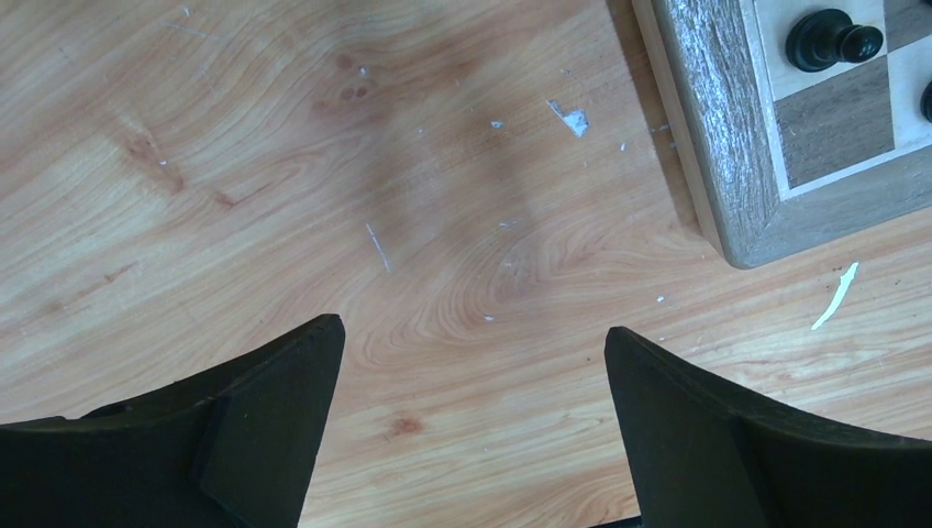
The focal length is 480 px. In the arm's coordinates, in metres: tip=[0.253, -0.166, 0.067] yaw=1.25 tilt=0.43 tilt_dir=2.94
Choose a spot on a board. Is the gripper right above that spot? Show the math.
Board: pixel (803, 143)
Going straight down, the gripper lands at: (482, 254)
Gap right in the picture: about 0.100 m
Gap up in the picture: about 0.054 m
Picture right, in the arm's axes = (cos(yaw), sin(yaw)) = (cos(1.25), sin(1.25)) = (0.315, 0.949)
Picture up, in the arm's axes = (-sin(yaw), cos(yaw)) = (-0.949, 0.315)
Move = gap right * picture right + gap up * picture up = 0.100 * (0.315, 0.949) + 0.054 * (-0.949, 0.315) = (-0.020, 0.112) m
Goal = tip + move = (0.253, -0.166) + (-0.020, 0.112) = (0.233, -0.054) m
Length of the move = sqrt((-0.020)^2 + 0.112^2) = 0.114 m
Lined up (within 0.02 m)? 0.114 >= 0.02, so no
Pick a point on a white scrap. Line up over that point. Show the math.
White scrap: pixel (852, 270)
Going straight down, the gripper lands at: (482, 254)
Gap right in the picture: about 0.152 m
Gap up in the picture: about -0.001 m
Picture right, in the arm's axes = (cos(yaw), sin(yaw)) = (cos(1.25), sin(1.25)) = (0.315, 0.949)
Picture up, in the arm's axes = (-sin(yaw), cos(yaw)) = (-0.949, 0.315)
Move = gap right * picture right + gap up * picture up = 0.152 * (0.315, 0.949) + (-0.001) * (-0.949, 0.315) = (0.049, 0.144) m
Goal = tip + move = (0.253, -0.166) + (0.049, 0.144) = (0.302, -0.022) m
Length of the move = sqrt(0.049^2 + 0.144^2) = 0.152 m
Lined up before the move (within 0.02 m)? 0.152 >= 0.02, so no
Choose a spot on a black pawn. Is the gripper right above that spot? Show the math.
Black pawn: pixel (827, 41)
Going straight down, the gripper lands at: (482, 254)
Gap right in the picture: about 0.091 m
Gap up in the picture: about 0.083 m
Picture right, in the arm's axes = (cos(yaw), sin(yaw)) = (cos(1.25), sin(1.25)) = (0.315, 0.949)
Picture up, in the arm's axes = (-sin(yaw), cos(yaw)) = (-0.949, 0.315)
Move = gap right * picture right + gap up * picture up = 0.091 * (0.315, 0.949) + 0.083 * (-0.949, 0.315) = (-0.050, 0.113) m
Goal = tip + move = (0.253, -0.166) + (-0.050, 0.113) = (0.203, -0.053) m
Length of the move = sqrt((-0.050)^2 + 0.113^2) = 0.124 m
Lined up (within 0.02 m)? 0.124 >= 0.02, so no
